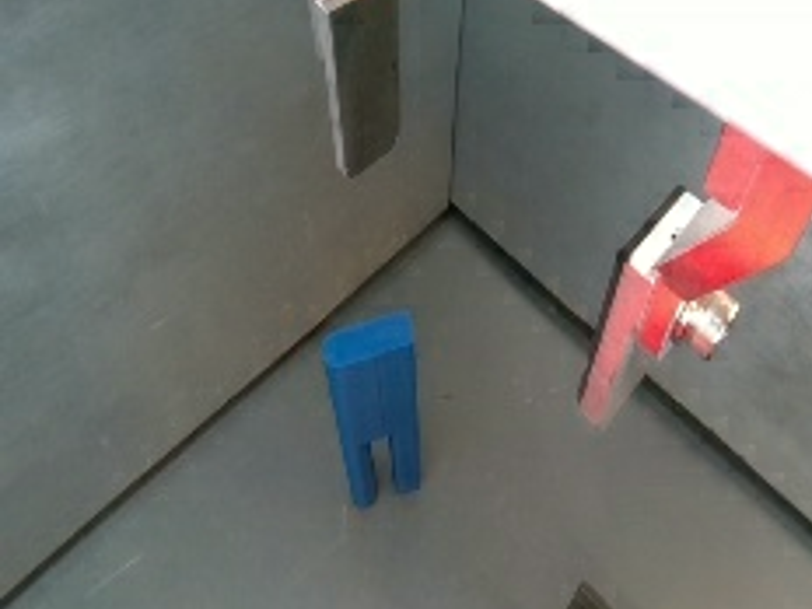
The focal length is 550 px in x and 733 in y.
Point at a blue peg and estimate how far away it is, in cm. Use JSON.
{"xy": [372, 369], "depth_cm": 24.0}
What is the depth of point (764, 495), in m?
0.311
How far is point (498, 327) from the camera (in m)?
0.370
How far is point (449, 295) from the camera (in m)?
0.384
